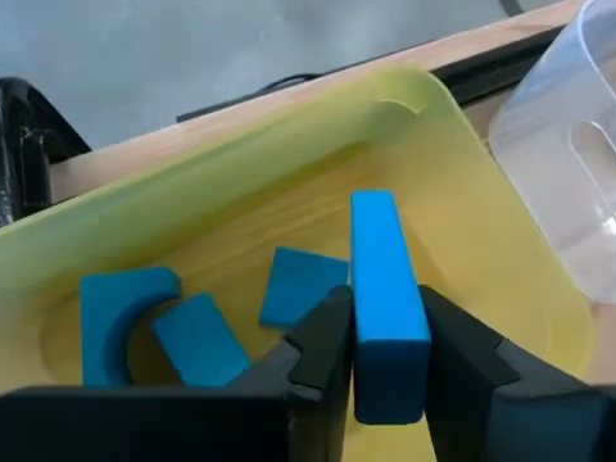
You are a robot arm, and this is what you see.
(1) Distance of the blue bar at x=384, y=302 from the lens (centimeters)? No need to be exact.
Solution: Around 9 centimeters.
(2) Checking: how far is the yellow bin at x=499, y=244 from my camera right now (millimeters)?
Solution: 163 millimeters.
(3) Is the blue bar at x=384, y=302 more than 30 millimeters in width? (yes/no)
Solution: No
